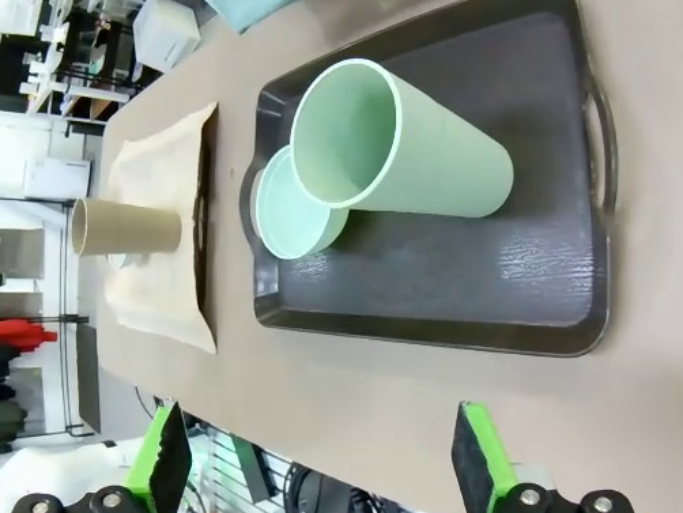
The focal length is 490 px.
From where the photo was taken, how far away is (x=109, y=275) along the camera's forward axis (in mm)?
937

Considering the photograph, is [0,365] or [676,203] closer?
[676,203]

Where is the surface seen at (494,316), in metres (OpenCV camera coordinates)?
(0.122, 0.046, 0.378)

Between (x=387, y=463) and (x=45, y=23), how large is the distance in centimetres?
367.3

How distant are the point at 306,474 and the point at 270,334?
11.40 inches

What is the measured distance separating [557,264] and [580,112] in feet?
0.380

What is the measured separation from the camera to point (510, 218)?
372 millimetres

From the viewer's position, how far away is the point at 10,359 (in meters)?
3.399

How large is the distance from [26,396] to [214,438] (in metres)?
3.704

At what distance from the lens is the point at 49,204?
153.39 inches

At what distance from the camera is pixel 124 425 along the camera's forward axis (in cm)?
316.0

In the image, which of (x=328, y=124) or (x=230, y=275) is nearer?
(x=328, y=124)

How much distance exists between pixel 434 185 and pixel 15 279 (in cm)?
444.7

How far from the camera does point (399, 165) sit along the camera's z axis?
0.837ft

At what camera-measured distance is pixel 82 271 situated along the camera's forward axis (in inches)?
154.68

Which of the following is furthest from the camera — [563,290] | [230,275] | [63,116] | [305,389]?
[63,116]

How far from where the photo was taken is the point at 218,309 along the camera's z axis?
0.665 metres

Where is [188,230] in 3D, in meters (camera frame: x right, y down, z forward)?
(-0.224, -0.039, 0.701)

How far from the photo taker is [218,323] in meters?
0.664

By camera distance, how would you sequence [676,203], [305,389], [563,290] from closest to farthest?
[676,203]
[563,290]
[305,389]

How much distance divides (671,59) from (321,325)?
39.5 cm

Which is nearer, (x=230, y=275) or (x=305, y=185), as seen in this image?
(x=305, y=185)

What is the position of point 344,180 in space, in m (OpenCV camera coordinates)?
(0.002, -0.051, 0.328)
